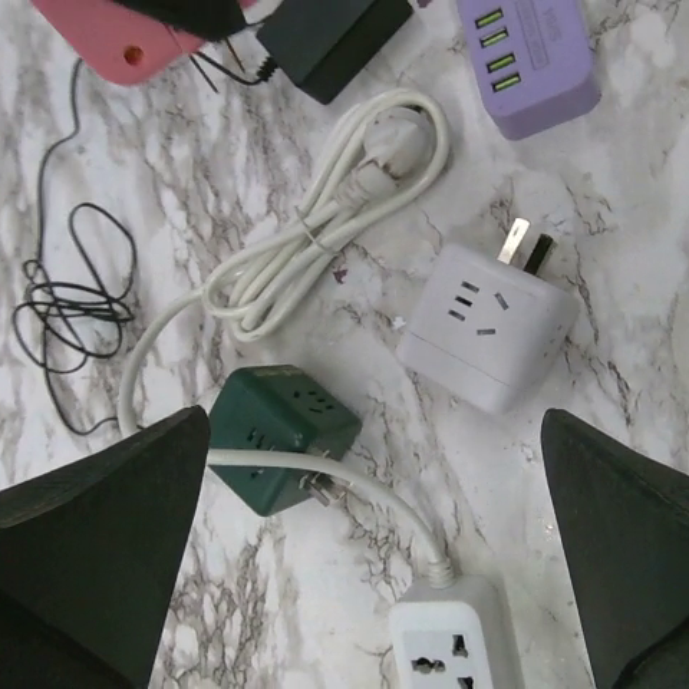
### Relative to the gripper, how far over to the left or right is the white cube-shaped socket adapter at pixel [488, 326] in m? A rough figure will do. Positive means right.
+0.04

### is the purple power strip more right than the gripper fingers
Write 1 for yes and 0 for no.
1

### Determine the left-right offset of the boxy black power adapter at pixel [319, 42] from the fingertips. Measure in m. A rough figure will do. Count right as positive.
-0.03

